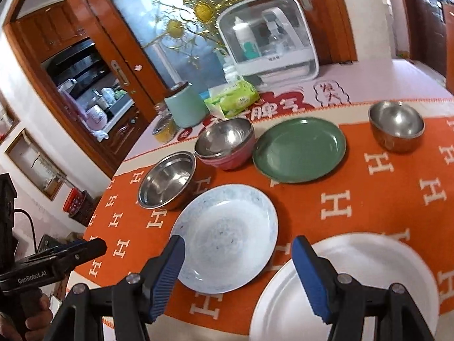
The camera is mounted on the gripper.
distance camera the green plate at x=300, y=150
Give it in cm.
35.9cm
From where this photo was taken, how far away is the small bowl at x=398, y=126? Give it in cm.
26.6cm
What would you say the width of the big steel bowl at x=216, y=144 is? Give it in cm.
11.8cm
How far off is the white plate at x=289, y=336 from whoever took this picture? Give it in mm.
180mm
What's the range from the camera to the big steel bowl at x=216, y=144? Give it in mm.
406mm
